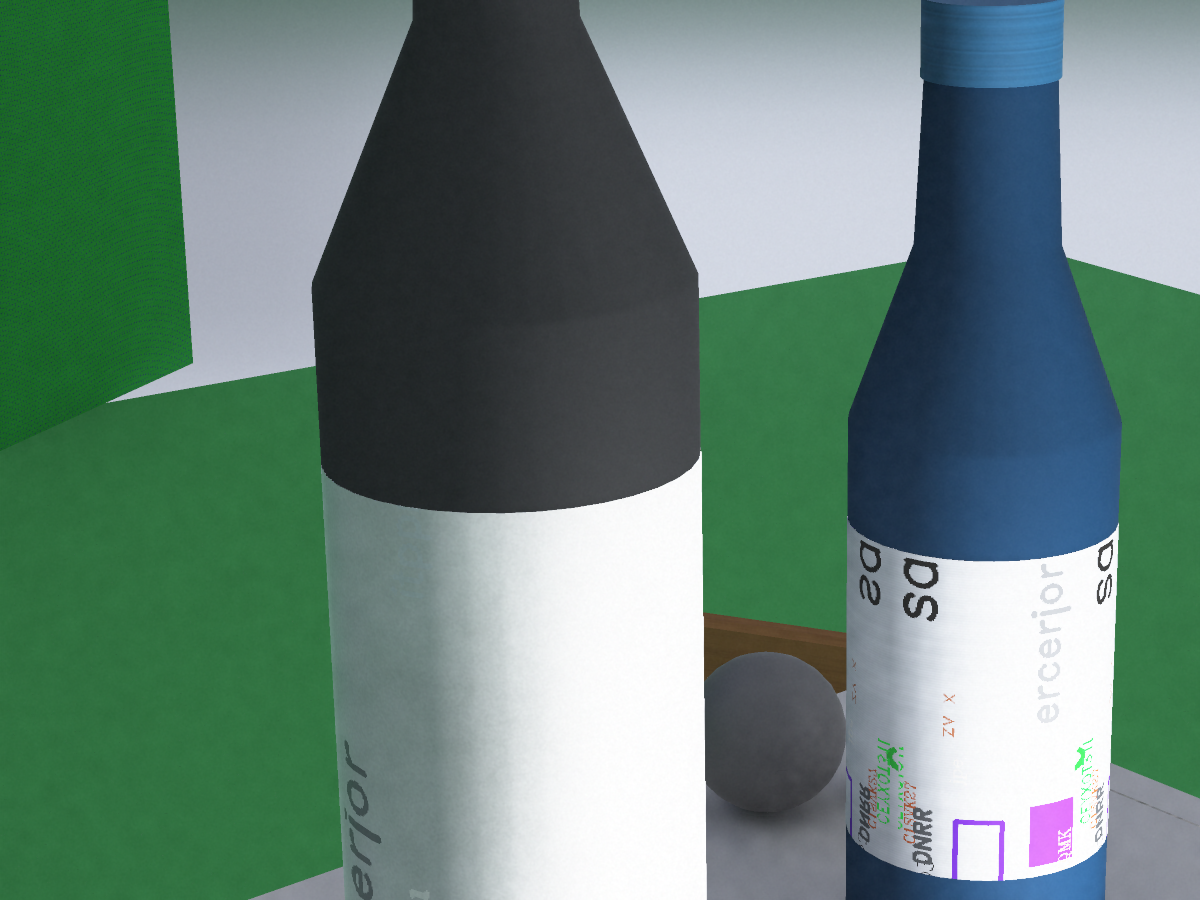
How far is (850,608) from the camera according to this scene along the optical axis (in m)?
0.614

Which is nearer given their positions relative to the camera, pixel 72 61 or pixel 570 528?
pixel 570 528

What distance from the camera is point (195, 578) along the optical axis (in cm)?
473.6

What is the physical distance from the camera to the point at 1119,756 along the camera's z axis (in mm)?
3930

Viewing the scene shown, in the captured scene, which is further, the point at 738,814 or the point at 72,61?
the point at 72,61

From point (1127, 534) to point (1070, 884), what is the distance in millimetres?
4312

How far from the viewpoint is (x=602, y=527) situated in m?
0.518

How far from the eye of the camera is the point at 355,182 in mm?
525

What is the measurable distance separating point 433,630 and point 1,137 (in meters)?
5.024

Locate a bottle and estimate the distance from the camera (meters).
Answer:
[982,506], 0.581 meters

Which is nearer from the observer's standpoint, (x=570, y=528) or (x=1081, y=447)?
(x=570, y=528)

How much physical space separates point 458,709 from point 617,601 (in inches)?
1.46

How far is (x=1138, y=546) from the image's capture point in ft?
15.692

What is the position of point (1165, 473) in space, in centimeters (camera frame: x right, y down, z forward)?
(106.7, 4.4, 517.0)

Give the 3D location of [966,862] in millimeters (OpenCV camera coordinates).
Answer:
(81, 91, 606)

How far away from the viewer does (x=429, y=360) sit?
0.506 m

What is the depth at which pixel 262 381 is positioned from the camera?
19.427 ft

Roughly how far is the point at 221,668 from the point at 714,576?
34.61 inches
